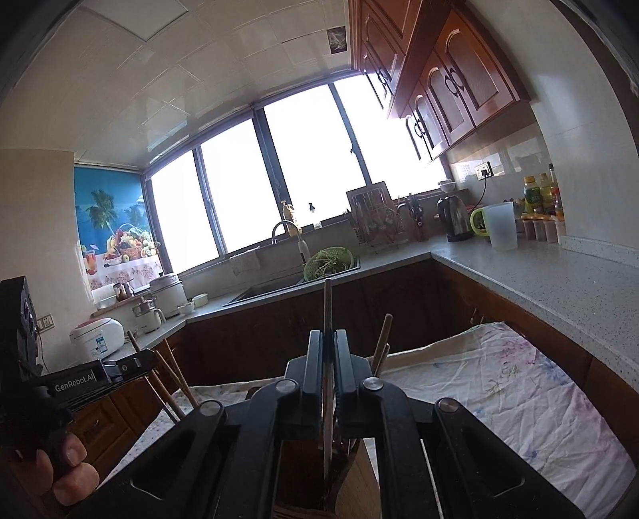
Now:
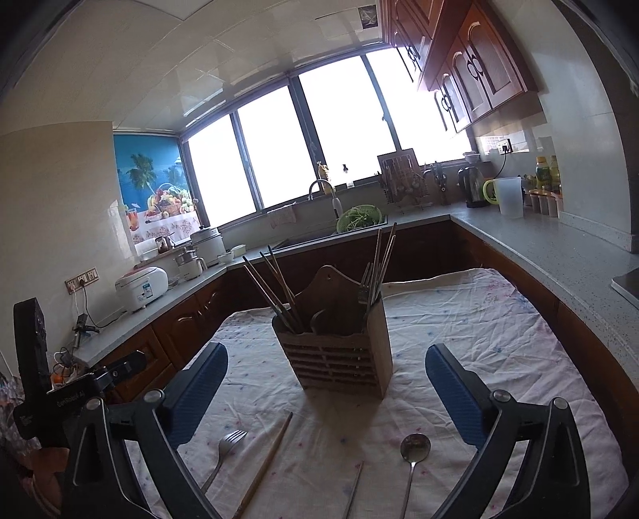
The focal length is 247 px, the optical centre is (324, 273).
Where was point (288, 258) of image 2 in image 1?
[252, 311]
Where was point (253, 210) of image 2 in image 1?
[215, 255]
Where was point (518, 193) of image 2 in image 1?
[511, 221]
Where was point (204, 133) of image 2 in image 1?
[167, 169]
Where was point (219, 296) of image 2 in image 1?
[179, 352]
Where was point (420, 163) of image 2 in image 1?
[393, 196]
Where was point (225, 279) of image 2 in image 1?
[184, 333]
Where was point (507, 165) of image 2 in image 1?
[487, 190]
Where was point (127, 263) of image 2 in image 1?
[84, 311]
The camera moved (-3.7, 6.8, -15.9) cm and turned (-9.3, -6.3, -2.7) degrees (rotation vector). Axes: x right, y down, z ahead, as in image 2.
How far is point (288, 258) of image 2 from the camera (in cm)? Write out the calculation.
Same point in image 1: (252, 311)
Lens distortion: small
Corrected for the turn = (252, 311) rotated by (9.3, 6.3, 2.7) degrees = (281, 267)
Parallax in y = 267 − 258 = 9 px, too small to triangulate
Depth ≈ 145.7 cm
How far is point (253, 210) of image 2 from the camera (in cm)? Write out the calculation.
Same point in image 1: (215, 255)
Lens distortion: too large to triangulate
Depth ≈ 221.8 cm
